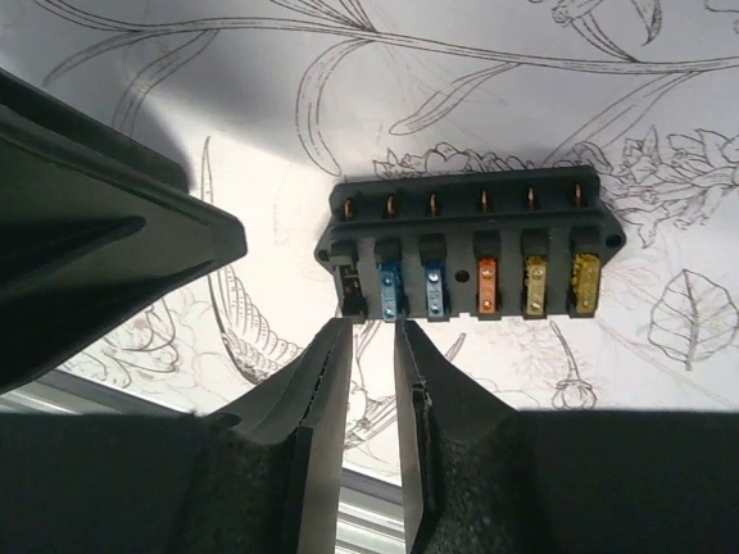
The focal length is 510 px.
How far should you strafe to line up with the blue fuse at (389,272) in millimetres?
9 mm right
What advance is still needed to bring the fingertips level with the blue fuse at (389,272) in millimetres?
about 24 mm
